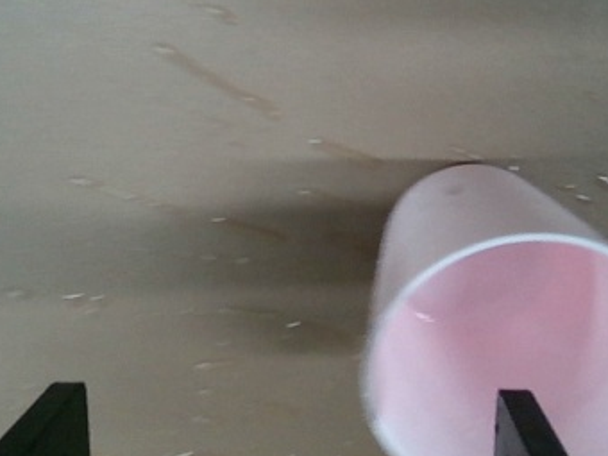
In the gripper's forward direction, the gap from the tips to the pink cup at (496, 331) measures 0.077 m.
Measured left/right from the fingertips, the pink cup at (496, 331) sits 0.066 m to the right.
